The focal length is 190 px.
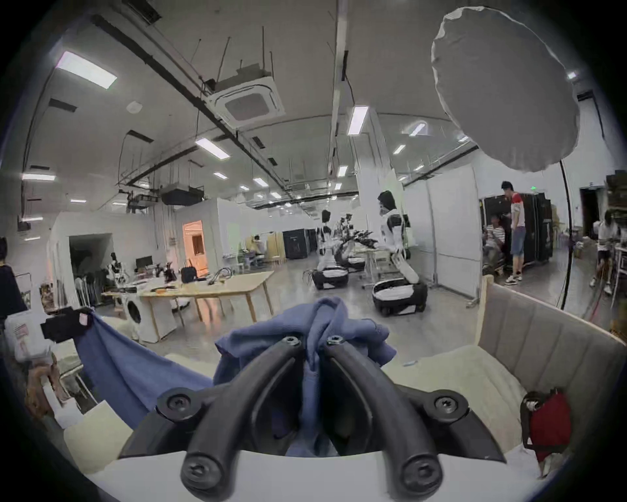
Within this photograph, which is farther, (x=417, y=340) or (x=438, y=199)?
(x=438, y=199)

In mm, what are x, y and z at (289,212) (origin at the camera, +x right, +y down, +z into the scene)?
(-1118, -1765, 8286)

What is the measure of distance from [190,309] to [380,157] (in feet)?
21.496

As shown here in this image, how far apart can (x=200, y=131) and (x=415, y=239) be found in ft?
20.587

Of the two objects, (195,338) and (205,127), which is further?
(205,127)

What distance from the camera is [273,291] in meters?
4.168

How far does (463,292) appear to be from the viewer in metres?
2.044

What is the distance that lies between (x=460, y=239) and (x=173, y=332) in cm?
441.8

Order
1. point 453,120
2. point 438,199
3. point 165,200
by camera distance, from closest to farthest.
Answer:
point 453,120, point 438,199, point 165,200

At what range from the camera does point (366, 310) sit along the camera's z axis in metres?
2.429

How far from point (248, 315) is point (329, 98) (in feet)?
19.486

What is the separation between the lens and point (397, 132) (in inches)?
231.30

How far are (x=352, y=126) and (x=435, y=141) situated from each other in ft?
17.902

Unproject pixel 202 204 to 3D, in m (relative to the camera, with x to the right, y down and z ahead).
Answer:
(-4.384, -1.835, 6.327)

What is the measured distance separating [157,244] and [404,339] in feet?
27.377

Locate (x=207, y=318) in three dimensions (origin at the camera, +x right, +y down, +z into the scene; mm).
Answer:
(-1844, 1158, 2735)

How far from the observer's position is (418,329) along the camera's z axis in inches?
66.24

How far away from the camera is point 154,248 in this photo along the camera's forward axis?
555.6 centimetres

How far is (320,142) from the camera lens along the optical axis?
6920 mm

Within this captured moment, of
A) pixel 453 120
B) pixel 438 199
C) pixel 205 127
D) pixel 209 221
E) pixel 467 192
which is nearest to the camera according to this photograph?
pixel 453 120

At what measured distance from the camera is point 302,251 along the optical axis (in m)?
7.762

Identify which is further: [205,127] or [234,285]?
[205,127]

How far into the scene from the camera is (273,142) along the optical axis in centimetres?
663.2
